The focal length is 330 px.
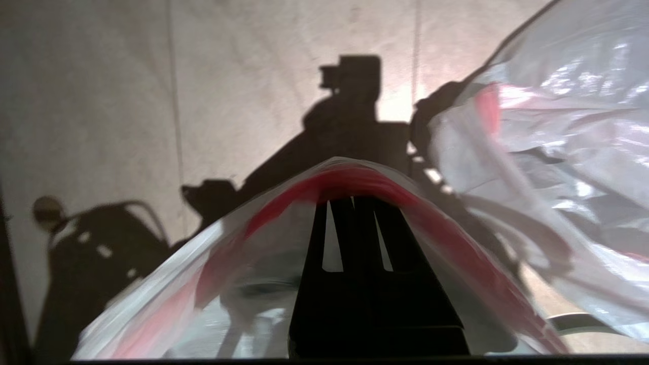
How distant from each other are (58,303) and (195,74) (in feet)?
1.428

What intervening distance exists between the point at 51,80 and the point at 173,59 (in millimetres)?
185

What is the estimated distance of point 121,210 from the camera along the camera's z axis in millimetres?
452

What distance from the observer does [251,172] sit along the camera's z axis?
41.0 centimetres

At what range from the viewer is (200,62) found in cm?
38.4

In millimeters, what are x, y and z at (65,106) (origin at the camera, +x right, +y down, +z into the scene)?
(-349, -103, 432)

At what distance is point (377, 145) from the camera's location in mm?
381

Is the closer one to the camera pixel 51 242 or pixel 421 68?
pixel 421 68

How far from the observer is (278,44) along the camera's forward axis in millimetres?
362

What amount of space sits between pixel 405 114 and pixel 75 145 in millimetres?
439

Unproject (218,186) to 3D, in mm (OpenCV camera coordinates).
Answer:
(-139, 4, 421)

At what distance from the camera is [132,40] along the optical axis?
0.394m

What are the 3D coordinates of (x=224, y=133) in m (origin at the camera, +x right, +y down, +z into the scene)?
(-0.125, -0.061, 0.402)

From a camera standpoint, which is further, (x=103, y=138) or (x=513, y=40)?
(x=103, y=138)

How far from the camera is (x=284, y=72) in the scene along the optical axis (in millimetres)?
370

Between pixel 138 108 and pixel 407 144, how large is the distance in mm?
338

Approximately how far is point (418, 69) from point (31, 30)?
1.606 ft

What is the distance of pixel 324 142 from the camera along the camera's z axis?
389 mm

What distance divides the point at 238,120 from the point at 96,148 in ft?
0.691

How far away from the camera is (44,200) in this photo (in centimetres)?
47.1

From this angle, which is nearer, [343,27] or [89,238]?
[343,27]
